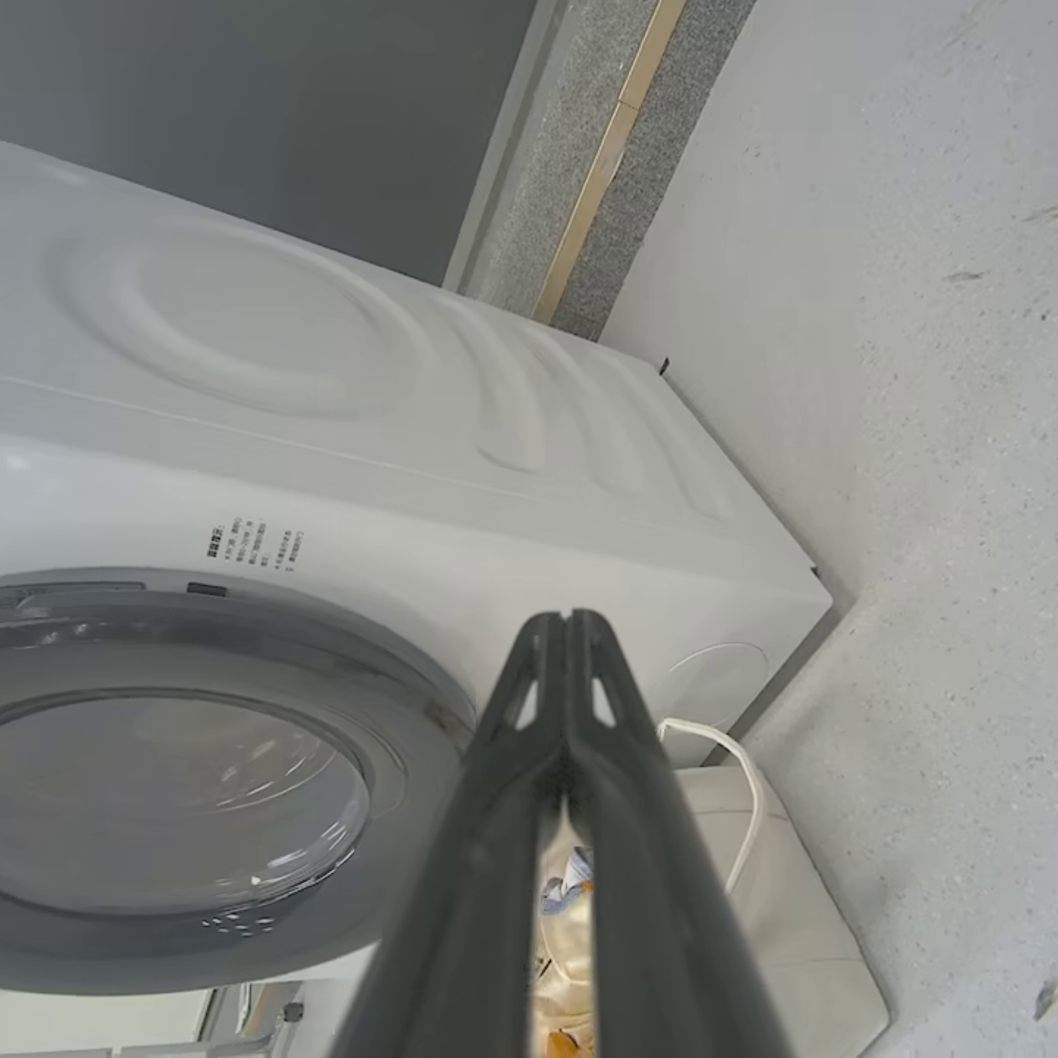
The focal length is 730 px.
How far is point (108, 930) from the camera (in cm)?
60.7
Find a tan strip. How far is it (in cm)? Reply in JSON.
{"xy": [651, 49], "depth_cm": 89.0}
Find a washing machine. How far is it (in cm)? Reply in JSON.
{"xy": [130, 494], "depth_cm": 37.8}
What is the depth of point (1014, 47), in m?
0.56
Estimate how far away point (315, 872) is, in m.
0.62
